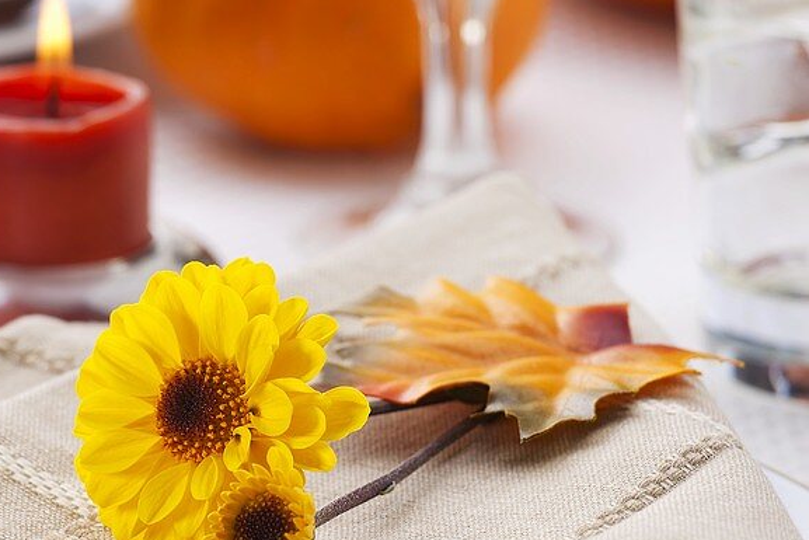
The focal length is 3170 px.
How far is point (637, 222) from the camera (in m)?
0.853
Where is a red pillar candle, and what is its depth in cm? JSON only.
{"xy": [49, 164], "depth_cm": 72.1}
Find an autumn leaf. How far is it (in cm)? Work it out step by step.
Pixel: (502, 352)
Edges: (338, 348), (715, 361)
Span in the image = sqrt((715 - 338)^2 + (361 - 348)^2) = 377 px
Physical span: about 7.6 cm
Depth = focal length * physical span / span in the image = 3170 * 7.6 / 377 = 63.9 cm
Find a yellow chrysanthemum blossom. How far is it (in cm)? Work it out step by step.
Pixel: (204, 400)
Edges: (101, 516), (299, 300)
Span in the image = sqrt((299 - 101)^2 + (516 - 300)^2) = 293 px
Physical span: about 5.4 cm
Depth = focal length * physical span / span in the image = 3170 * 5.4 / 293 = 58.4 cm
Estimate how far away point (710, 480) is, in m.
0.593
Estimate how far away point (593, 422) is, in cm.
62.1
